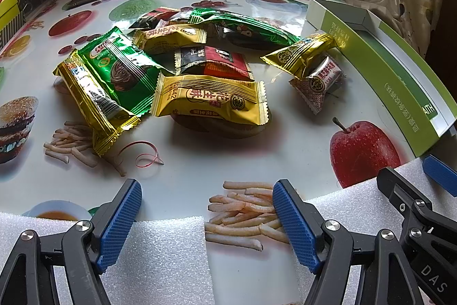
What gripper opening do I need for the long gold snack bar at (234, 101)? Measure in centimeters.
2.9cm.
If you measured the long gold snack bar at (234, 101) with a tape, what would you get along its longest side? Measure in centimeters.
7.9cm.
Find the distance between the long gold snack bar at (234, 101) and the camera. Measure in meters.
0.140m.
